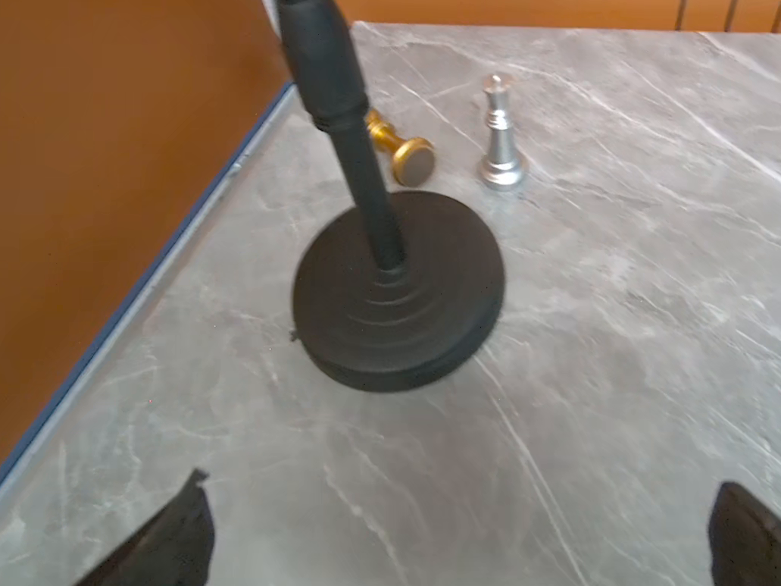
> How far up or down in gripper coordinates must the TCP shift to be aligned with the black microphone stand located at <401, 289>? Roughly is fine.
down by 53 millimeters
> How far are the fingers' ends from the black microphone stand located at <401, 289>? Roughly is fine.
163 millimeters
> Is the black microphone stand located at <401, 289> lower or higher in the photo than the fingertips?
higher
